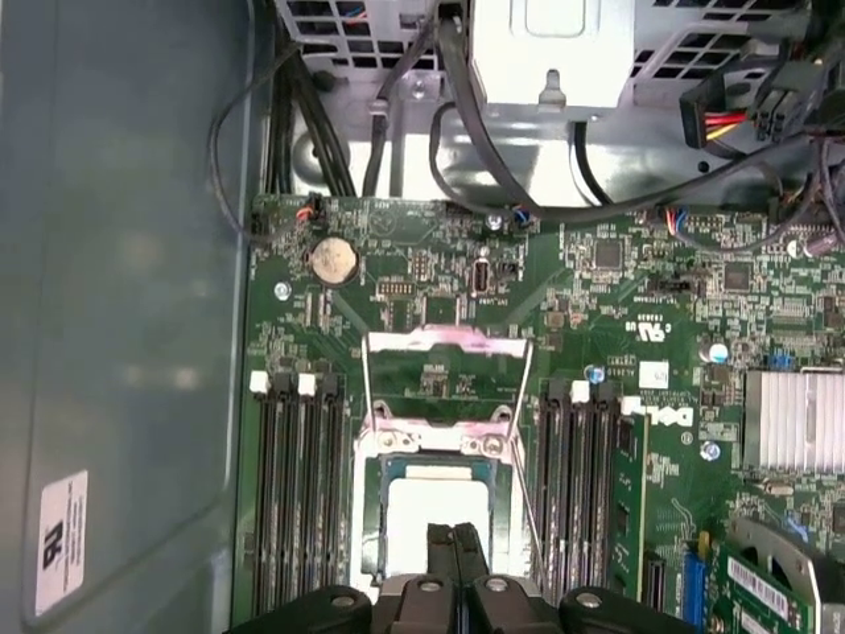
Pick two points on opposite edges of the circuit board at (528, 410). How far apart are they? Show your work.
Actual size: about 22.4 cm
Edge pixels: (243, 410), (742, 410)
Size in pixels = 742 - 243 = 499 px
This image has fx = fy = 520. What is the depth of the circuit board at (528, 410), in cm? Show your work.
Depth = focal length * actual size / size in pixels = 520 * 22.4 / 499 = 23.3 cm
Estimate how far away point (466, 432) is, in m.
0.227
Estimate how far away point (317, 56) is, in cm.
23.6
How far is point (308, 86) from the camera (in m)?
0.245
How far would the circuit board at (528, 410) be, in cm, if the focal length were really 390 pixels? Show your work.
Depth = focal length * actual size / size in pixels = 390 * 22.4 / 499 = 17.5 cm
